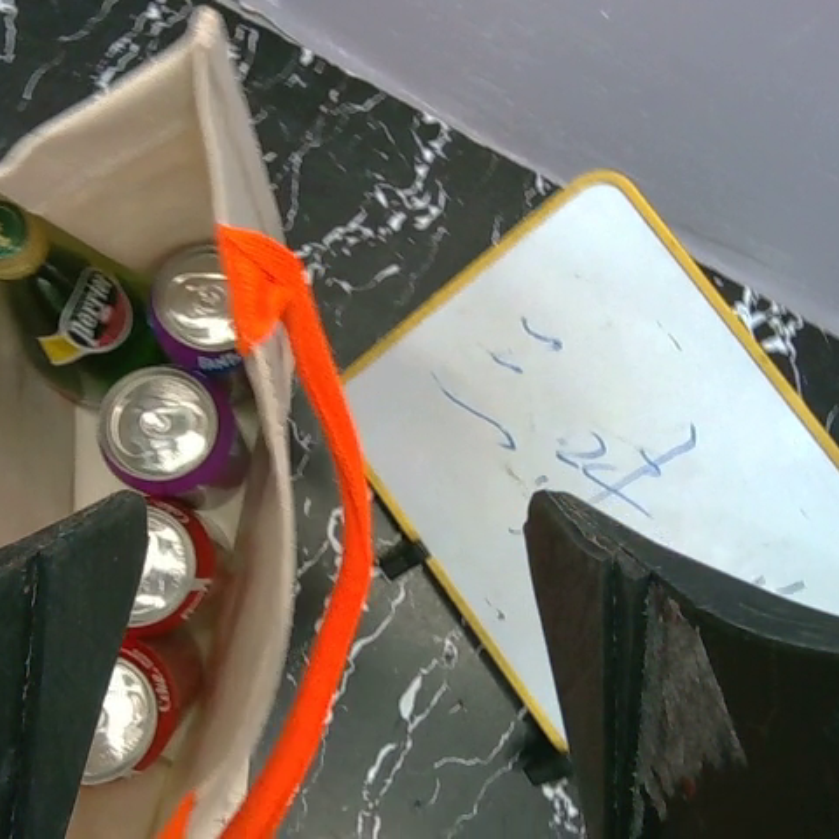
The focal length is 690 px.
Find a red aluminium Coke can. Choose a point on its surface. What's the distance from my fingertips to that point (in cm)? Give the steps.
Where the fingertips would meet: pixel (337, 503), depth ~ 14.9 cm
Red aluminium Coke can: pixel (182, 558), depth ~ 31.3 cm
Forward = object depth - fingertip depth = 31.3 - 14.9 = 16.4 cm
Right of the fingertips ~ -8.0 cm
Down from the fingertips ~ 4.4 cm
Straight-line distance = sqrt(forward**2 + right**2 + down**2) = sqrt(16.4**2 + (-8.0)**2 + 4.4**2) = 18.8 cm
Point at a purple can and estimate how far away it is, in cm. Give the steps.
Position in the image: (170, 437)
Opposite edges: (158, 495), (191, 374)
Apparent size = sqrt((191 - 158)**2 + (495 - 374)**2) = 125 px
Actual size ~ 6.0 cm
Distance = focal length * actual size / apparent size = 690 * 6.0 / 125 = 33.1 cm
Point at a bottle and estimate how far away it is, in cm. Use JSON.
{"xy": [77, 305], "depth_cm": 31.0}
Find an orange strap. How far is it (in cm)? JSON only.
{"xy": [271, 296], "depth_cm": 19.4}
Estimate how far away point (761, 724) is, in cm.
6.6
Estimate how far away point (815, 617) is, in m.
0.080
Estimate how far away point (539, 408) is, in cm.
37.2
